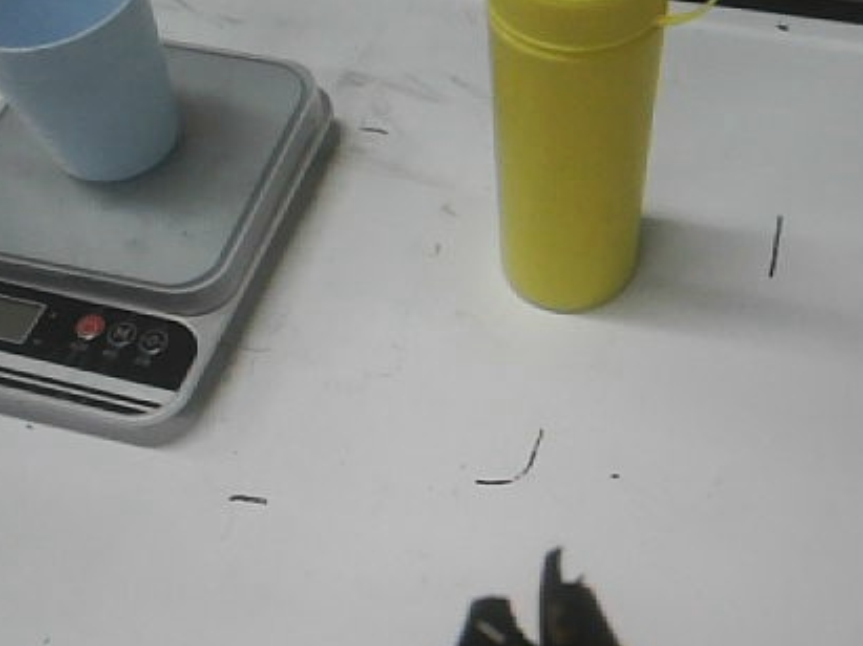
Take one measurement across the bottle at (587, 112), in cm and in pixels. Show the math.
Actual span ≈ 5.8 cm
Endpoints: (494, 112), (651, 112)
Span in the image = 651 - 494 = 157 px
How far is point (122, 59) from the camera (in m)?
0.406
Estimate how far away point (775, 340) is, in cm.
45.8
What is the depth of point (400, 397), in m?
0.442
